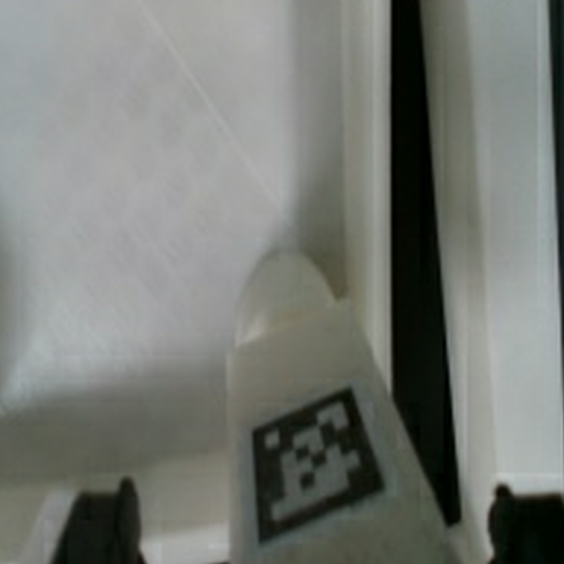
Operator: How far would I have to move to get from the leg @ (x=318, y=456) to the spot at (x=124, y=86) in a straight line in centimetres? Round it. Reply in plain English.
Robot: The leg @ (x=318, y=456) and the spot at (x=124, y=86) sit about 9 cm from each other.
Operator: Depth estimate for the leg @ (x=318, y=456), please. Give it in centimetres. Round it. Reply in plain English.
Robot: Looking through the camera, the leg @ (x=318, y=456) is about 8 cm away.
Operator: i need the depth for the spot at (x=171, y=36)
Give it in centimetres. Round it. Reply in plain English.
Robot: In this image, the depth of the spot at (x=171, y=36) is roughly 13 cm.
